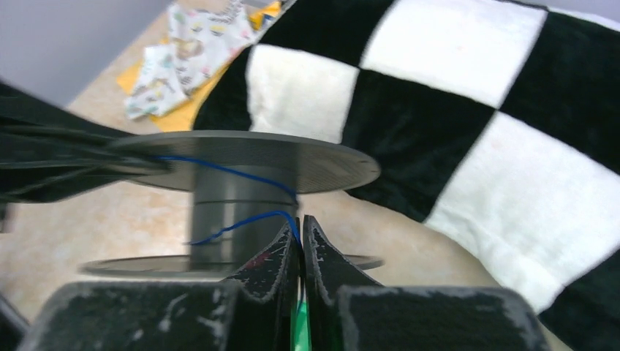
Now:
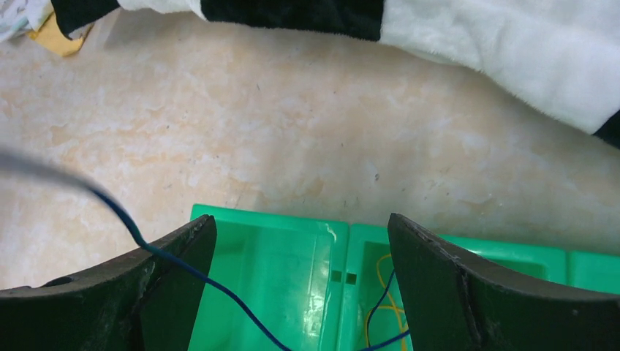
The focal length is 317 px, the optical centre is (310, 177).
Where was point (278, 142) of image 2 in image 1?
hidden
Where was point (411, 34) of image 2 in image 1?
[442, 228]
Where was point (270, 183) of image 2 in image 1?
hidden
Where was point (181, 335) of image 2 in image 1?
on the gripper
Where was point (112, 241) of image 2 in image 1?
hidden
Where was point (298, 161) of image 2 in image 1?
hidden
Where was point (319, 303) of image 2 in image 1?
out of view
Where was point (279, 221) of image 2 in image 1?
hidden
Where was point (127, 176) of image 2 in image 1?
hidden
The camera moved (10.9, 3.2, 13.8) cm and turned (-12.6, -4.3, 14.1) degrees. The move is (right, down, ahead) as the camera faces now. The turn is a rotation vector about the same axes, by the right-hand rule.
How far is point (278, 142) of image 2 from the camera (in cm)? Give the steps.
Same point in image 1: hidden, so can't triangulate
Depth by eye: about 31.8 cm
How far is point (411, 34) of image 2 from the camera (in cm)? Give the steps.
Same point in image 1: (442, 228)
Lens distortion: small
Without the rotation = (442, 228) rotated by (12.6, 4.3, -14.1) degrees = (471, 121)
Shift in y = 121 - 34 = 87 px
Pixels from centre = 121 - 177 = -56 px
Depth = (focal length * move down - pixels from centre * move ahead) / shift = (317 * 3.2 - (-56) * 13.8) / 87 = (1014.4 - (-772.8)) / 87 = 1787.2 / 87 = 20.5 cm
